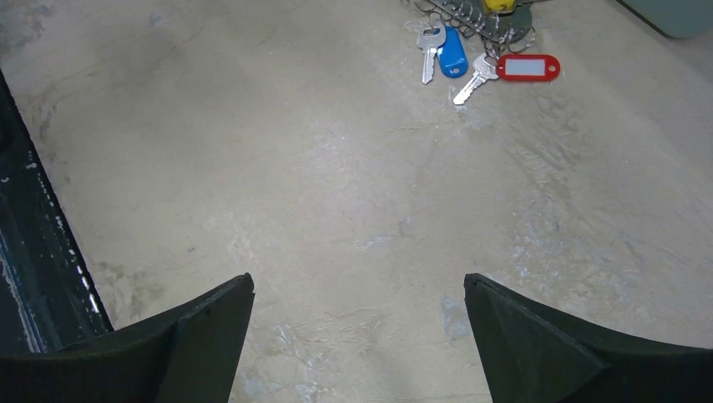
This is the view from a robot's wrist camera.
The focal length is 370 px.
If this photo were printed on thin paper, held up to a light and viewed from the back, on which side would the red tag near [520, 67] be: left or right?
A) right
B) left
B)
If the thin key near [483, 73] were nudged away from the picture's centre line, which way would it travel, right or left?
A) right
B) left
A)
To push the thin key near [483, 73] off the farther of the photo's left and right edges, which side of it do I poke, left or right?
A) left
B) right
B)
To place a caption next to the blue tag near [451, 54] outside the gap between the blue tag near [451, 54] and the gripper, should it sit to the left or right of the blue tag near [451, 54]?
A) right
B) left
A)
